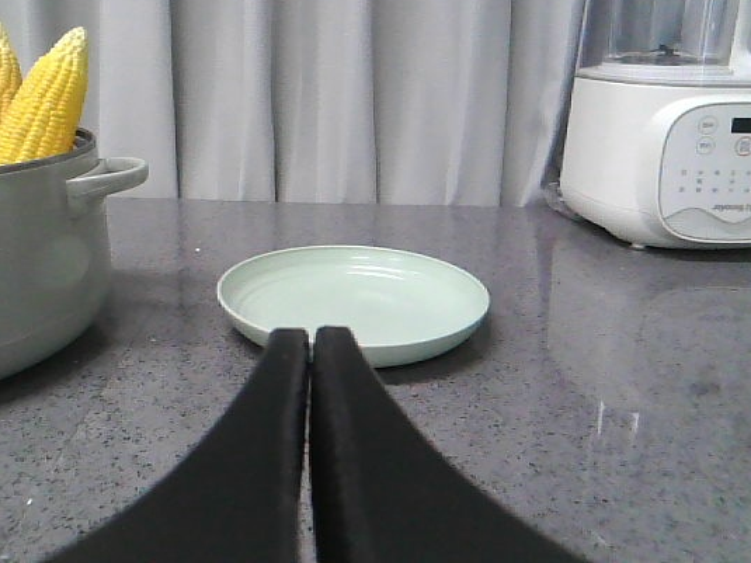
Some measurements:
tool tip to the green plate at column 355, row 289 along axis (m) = 0.395
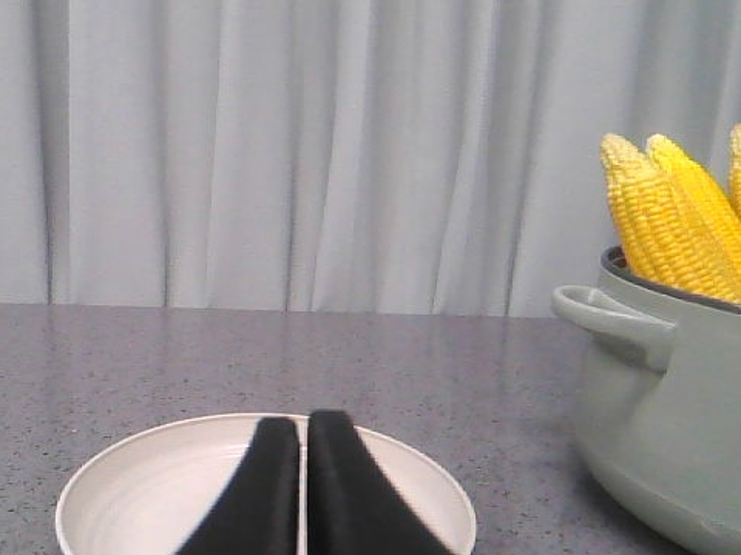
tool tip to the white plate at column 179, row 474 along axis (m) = 0.251
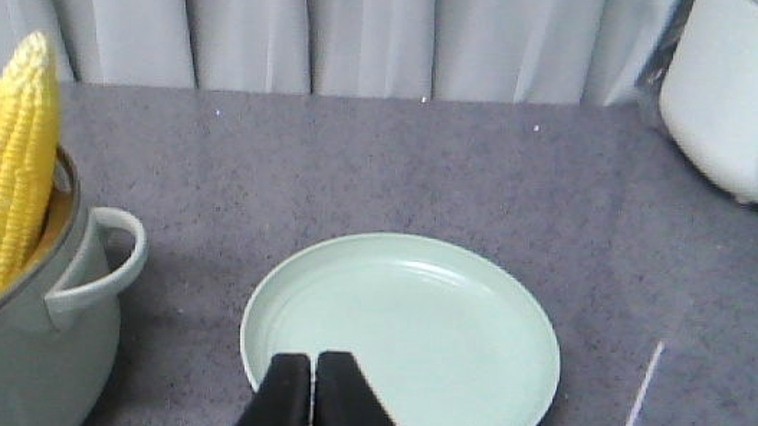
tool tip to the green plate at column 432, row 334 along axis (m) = 0.317
